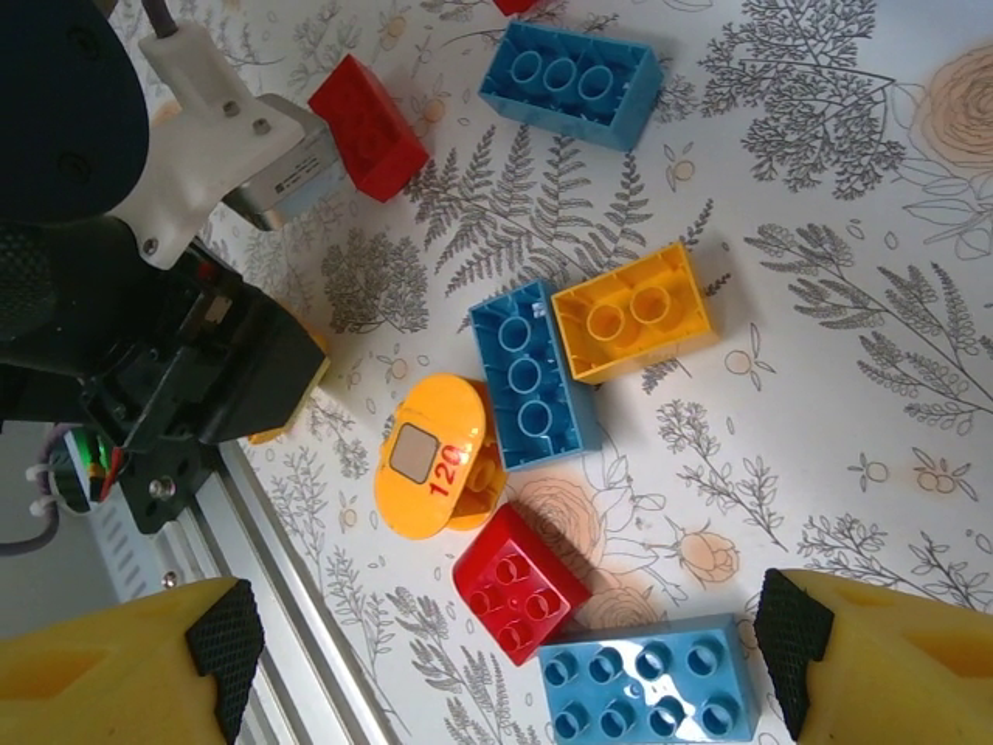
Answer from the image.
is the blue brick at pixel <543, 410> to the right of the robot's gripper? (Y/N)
Y

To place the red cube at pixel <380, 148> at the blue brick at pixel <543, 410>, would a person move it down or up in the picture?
down

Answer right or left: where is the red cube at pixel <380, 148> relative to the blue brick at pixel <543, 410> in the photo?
left

